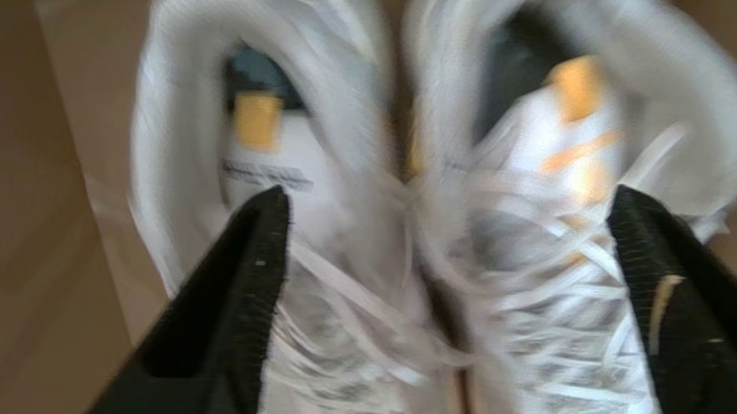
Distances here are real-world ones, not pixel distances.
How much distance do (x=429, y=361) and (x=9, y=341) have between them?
17.8 cm

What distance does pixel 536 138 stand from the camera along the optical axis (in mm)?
186

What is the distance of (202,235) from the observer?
0.657 ft

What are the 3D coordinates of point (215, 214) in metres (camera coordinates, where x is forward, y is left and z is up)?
(0.207, 0.055, -0.003)

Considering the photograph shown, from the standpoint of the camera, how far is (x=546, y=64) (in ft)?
0.629

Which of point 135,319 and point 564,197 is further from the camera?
point 135,319

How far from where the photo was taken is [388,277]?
0.705 feet

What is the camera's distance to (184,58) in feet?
0.610

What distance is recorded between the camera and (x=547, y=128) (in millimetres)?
185

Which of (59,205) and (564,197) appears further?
(59,205)

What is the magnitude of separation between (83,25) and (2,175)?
3.23 inches

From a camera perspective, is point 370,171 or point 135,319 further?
point 135,319

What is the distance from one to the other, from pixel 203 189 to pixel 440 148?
0.084 meters

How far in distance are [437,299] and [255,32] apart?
4.86 inches

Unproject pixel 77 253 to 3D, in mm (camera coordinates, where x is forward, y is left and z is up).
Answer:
(293, 146, -24)

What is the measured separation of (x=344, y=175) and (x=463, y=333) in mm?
83

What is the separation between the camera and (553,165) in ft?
0.611

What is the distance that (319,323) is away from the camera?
0.714ft

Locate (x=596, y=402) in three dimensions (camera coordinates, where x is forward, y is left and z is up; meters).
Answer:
(0.210, -0.088, -0.075)

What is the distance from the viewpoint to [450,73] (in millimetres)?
189

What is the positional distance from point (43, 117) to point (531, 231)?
0.774ft
